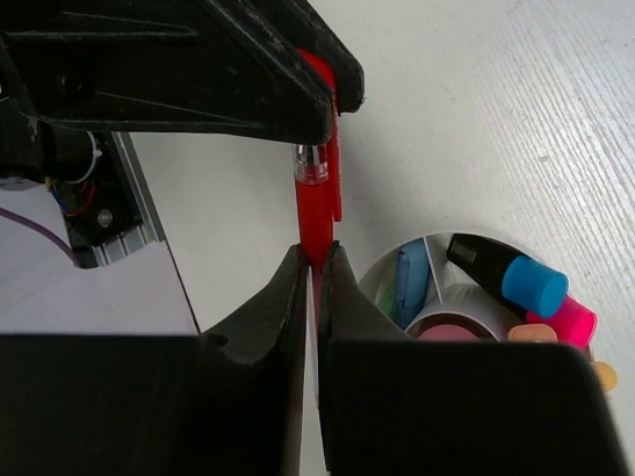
> I'm curious how wide the blue cap is. Give it in cm.
approx. 2.5 cm
> real length of the blue cap (cm)?
approx. 3.5 cm
> How far does the blue cap lie from the point of view of this shot (cm)?
approx. 24.1 cm
